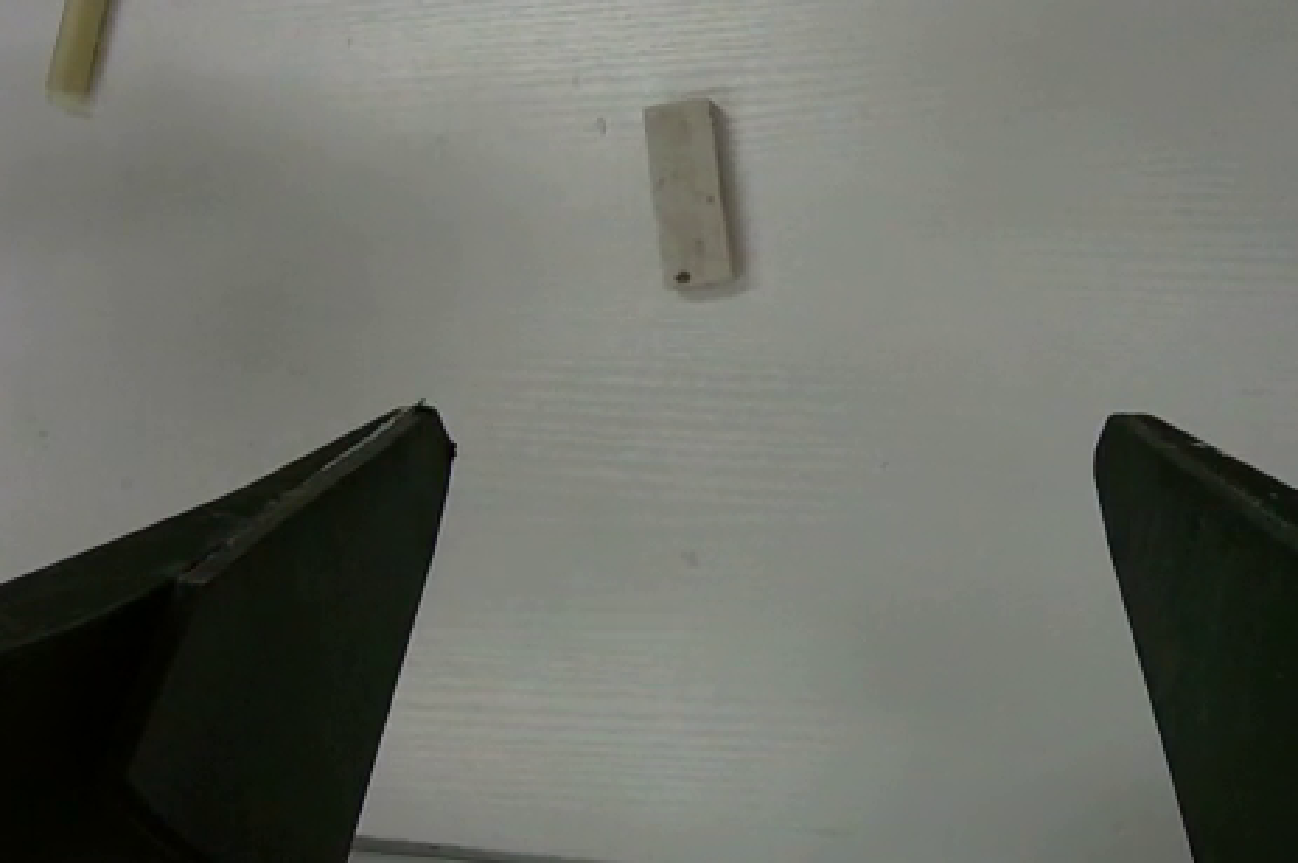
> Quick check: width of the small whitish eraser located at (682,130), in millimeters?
21 mm.
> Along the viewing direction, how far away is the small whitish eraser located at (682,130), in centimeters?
32.0 cm.
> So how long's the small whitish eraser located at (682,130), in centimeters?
5.4 cm.
